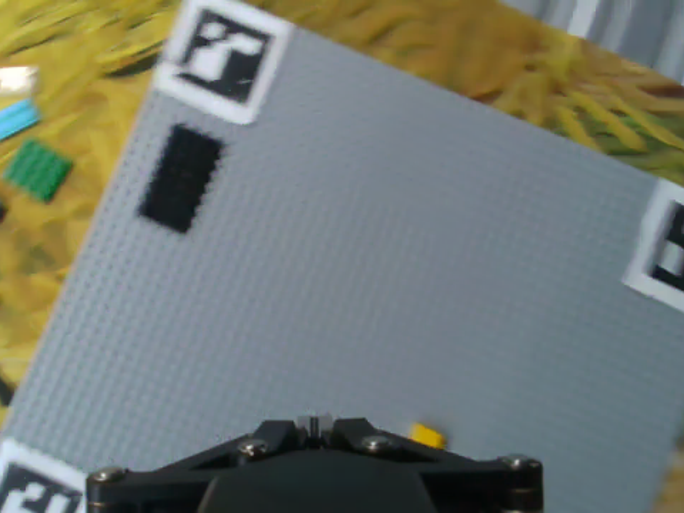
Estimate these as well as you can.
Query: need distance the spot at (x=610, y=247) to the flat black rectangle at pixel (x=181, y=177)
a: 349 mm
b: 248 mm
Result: b
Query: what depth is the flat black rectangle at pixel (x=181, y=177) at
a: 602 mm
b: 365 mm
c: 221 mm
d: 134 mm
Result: b
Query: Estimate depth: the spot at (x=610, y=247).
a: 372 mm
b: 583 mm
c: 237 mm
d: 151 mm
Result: a
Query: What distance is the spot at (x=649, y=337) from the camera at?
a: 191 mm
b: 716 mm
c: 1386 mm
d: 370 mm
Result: d
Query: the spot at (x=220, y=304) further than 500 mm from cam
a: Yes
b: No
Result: b
